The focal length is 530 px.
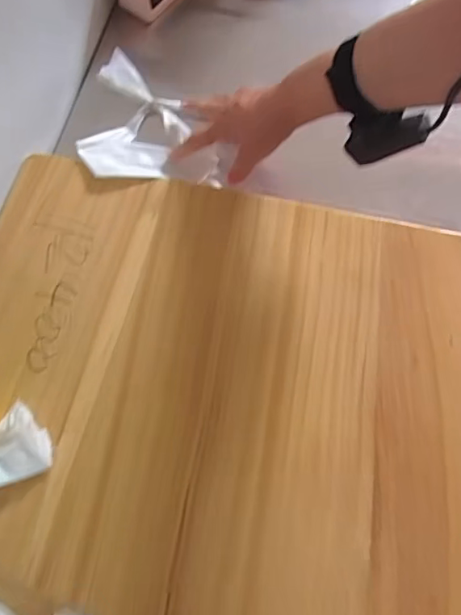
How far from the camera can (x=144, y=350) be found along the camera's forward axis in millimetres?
518

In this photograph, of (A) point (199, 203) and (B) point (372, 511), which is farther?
(A) point (199, 203)

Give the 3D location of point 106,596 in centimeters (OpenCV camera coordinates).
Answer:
(-9.8, 21.8, 46.4)

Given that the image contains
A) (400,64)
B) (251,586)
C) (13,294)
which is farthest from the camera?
(13,294)

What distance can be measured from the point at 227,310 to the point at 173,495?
167mm

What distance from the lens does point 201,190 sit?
0.549 meters

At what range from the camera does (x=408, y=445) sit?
503mm

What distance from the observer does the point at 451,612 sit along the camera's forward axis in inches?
18.73

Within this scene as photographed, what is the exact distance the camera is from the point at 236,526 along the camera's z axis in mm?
487

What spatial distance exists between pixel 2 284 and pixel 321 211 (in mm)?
331

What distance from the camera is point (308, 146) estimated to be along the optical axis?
1.973 feet

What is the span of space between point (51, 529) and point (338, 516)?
9.26 inches

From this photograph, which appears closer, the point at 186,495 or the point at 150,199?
the point at 186,495

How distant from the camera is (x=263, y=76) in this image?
3.090 feet

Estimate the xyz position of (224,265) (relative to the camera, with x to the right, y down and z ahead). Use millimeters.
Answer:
(-7, -45, 544)

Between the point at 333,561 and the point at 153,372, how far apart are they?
0.210m

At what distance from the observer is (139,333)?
1.712ft

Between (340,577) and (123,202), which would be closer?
(340,577)

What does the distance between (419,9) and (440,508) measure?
0.402m

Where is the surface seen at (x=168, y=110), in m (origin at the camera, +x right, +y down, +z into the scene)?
(-0.078, -0.248, 0.633)

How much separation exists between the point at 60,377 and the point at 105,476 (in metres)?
0.094

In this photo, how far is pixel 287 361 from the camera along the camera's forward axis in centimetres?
52.6

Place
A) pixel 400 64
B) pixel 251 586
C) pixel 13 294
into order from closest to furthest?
pixel 400 64 → pixel 251 586 → pixel 13 294
